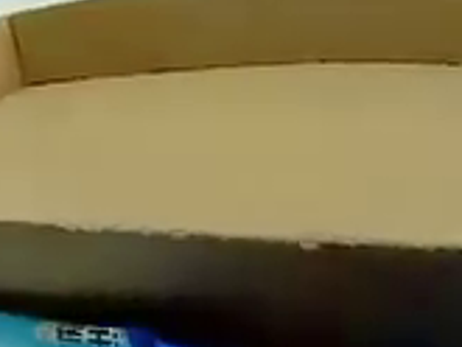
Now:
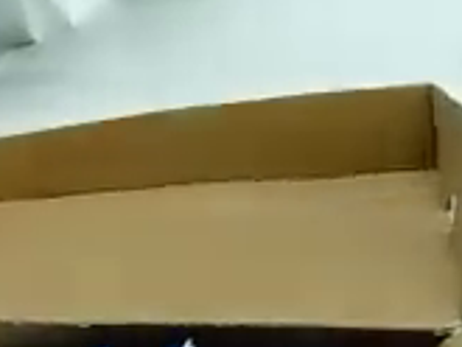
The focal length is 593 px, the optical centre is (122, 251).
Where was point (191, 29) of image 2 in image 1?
out of view
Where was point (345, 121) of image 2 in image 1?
out of view
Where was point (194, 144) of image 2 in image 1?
[348, 9]
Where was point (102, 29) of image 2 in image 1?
out of view
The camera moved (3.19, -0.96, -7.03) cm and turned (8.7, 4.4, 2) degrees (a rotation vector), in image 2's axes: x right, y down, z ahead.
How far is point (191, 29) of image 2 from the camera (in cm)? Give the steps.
Match in image 1: out of view, so can't triangulate
Estimated depth ≈ 45.8 cm
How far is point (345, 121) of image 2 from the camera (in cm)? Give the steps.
Match in image 1: out of view, so can't triangulate
Estimated depth ≈ 25.3 cm
